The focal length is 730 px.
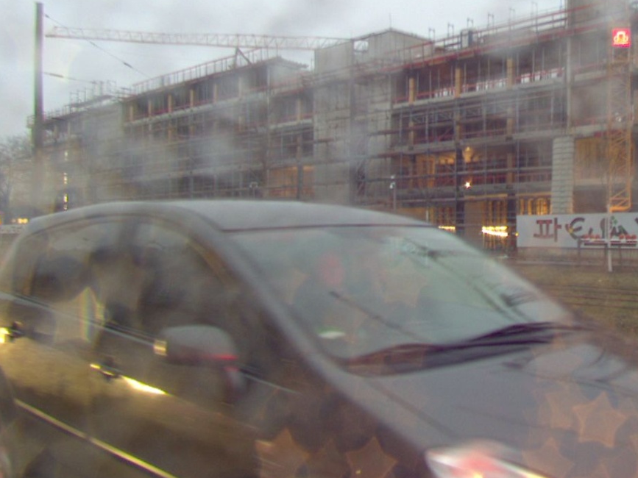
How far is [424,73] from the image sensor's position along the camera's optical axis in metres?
63.4

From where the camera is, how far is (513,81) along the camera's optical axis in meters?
54.6

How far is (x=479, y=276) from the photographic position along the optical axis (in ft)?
11.3

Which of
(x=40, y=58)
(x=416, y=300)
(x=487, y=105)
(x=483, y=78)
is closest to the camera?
(x=416, y=300)

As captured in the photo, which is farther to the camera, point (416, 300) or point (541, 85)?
point (541, 85)

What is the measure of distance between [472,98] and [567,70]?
8.94 m

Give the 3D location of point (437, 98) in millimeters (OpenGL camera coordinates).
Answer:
(10181, 11512, -60960)

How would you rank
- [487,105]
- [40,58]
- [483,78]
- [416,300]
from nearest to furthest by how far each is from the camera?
[416,300], [40,58], [487,105], [483,78]

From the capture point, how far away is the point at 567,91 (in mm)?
50639

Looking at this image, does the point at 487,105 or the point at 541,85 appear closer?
the point at 541,85

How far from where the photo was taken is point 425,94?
68.1 meters

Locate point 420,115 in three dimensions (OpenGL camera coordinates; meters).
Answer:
(9.08, 10.51, -63.24)

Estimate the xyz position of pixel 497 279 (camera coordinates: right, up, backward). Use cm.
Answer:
(85, -19, -337)

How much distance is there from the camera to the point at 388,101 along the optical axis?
2582 inches

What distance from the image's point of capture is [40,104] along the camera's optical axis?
29.2m

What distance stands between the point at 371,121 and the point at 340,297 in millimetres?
64458

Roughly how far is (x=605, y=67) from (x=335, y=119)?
27.1 metres

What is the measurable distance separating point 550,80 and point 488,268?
55.5 meters

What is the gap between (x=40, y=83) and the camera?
29.3 m

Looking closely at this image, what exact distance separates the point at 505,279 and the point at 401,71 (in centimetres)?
6241

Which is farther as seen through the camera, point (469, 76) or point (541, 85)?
point (469, 76)

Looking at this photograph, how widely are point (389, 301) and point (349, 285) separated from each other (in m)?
0.24

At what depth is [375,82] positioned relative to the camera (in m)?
66.9
